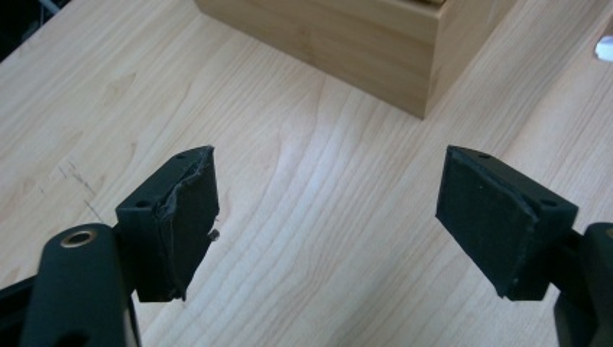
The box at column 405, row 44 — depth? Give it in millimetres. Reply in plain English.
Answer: Somewhere near 148 millimetres.
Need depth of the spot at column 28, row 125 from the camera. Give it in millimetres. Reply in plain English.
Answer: It's about 282 millimetres away.
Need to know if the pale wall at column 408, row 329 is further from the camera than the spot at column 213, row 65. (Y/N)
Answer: I can't tell, because I don't see any pale wall.
